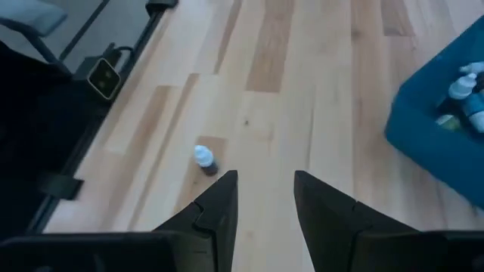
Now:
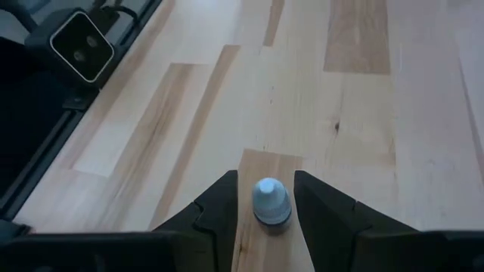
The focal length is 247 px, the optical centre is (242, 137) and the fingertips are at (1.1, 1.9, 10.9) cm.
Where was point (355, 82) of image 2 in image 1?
[260, 97]
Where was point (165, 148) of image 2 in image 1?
[155, 137]
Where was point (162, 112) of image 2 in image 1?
[152, 117]
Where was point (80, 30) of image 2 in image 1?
[102, 69]
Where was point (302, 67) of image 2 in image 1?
[233, 88]
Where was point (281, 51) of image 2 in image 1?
[223, 78]
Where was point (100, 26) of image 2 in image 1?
[112, 63]
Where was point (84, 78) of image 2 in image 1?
[105, 97]
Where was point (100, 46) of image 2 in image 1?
[112, 76]
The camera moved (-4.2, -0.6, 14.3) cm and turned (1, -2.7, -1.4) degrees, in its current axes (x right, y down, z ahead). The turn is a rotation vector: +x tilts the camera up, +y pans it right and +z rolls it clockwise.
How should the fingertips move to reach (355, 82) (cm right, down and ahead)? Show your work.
Same point in image 1: (260, 97)
Lens distortion: small
Corrected for the turn = (260, 97) rotated by (-1, 2.7, 1.4) degrees = (273, 102)
Shift in x = 273 - 355 = -82 px
Pixels from centre = 273 - 242 = 31 px
Depth = (focal length · move right - pixels from centre · move ahead) / shift = (247 · (-4.2) - 31 · 14.3) / (-82) = (-1037.4 - 443.3) / (-82) = -1480.7 / (-82) = 18.1 cm
Right of the camera = (x - centre x) · depth / focal length = (355 - 242) · 18.1 / 247 = 8.3 cm
Down from the camera = (y - centre y) · depth / focal length = (82 - 137) · 18.1 / 247 = -4.0 cm
Offset = (right, down, depth) - fingertips = (8.3, -4.0, 18.1) - (1.1, 1.9, 10.9) = (7.2, -5.9, 7.2) cm
Between the fingers? no
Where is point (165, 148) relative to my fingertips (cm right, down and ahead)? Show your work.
Same point in image 1: (155, 137)
Lens distortion: small
Corrected for the turn = (155, 137) rotated by (-1, 2.7, 1.4) degrees = (168, 139)
Shift in y = 139 - 148 = -9 px, too small to triangulate
Estimated depth ≈ 17.3 cm
Right of the camera = (x - centre x) · depth / focal length = (165 - 242) · 17.3 / 247 = -5.4 cm
Down from the camera = (y - centre y) · depth / focal length = (148 - 137) · 17.3 / 247 = 0.8 cm
Offset = (right, down, depth) - fingertips = (-5.4, 0.8, 17.3) - (1.1, 1.9, 10.9) = (-6.5, -1.1, 6.4) cm
Between the fingers? no
